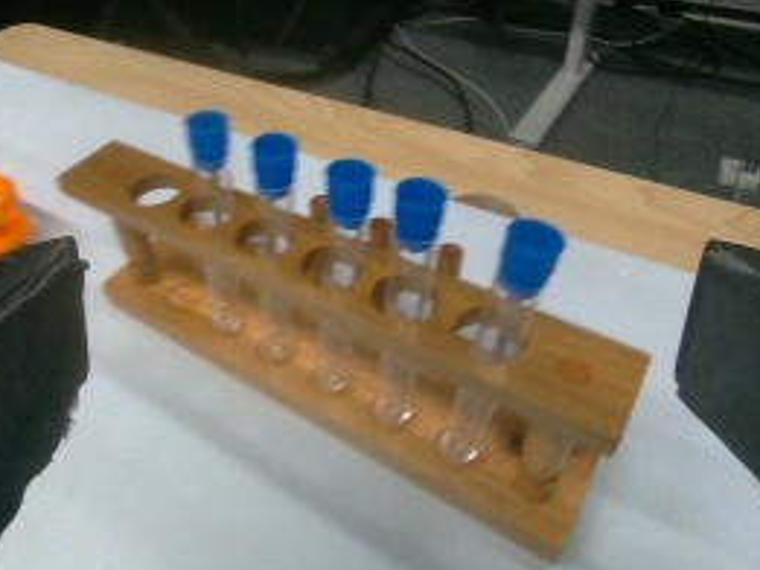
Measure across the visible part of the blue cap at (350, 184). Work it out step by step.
Real span ≈ 2.2 cm
Edge pixels: (350, 161), (350, 228)
Apparent span = 228 − 161 = 67 px
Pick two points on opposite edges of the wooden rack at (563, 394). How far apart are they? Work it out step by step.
Real span ≈ 22.5 cm
Edge pixels: (130, 264), (598, 457)
Apparent span = √((598 − 130)² + (457 − 264)²) = 506 px
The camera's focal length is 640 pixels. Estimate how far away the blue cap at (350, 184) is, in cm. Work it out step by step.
Distance from the camera = focal length × real span ÷ apparent span = 640 × 2.2 ÷ 67 = 21.0 cm
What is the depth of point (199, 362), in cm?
30.4
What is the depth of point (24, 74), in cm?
54.4
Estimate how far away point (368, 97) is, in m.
1.698
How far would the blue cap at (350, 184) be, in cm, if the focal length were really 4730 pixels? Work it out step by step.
Distance from the camera = focal length × real span ÷ apparent span = 4730 × 2.2 ÷ 67 = 155.3 cm
